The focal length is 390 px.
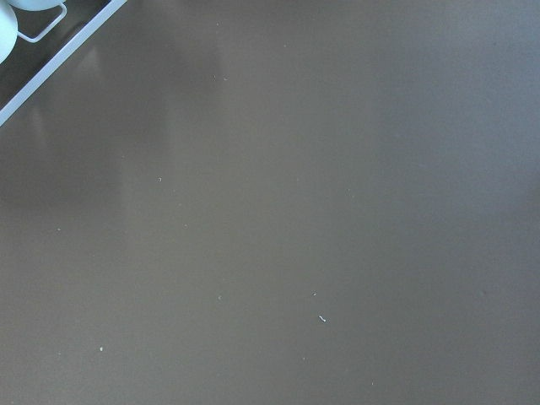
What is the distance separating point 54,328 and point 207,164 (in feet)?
0.672

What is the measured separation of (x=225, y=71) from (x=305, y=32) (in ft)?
0.275

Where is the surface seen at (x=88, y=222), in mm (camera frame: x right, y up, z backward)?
(-166, -16, -358)

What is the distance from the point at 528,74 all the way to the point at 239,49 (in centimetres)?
28.1

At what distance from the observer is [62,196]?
35.7cm

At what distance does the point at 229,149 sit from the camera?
0.365 metres

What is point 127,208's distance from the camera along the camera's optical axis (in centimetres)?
36.0

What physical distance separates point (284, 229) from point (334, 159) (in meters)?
0.081

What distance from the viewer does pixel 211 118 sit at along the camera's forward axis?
1.194ft

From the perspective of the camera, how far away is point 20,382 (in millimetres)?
356

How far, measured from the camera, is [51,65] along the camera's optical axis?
353 mm

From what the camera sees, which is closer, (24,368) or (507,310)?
(24,368)

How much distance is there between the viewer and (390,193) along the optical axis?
0.373 metres

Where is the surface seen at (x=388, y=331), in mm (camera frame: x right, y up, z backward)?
(112, -120, -373)

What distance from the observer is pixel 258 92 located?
366 mm

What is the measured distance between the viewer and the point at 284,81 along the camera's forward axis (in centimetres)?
36.7

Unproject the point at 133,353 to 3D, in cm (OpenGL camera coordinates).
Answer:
(-12.6, -13.7, -36.1)

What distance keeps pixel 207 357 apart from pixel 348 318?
137mm

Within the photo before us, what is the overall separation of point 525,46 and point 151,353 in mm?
461
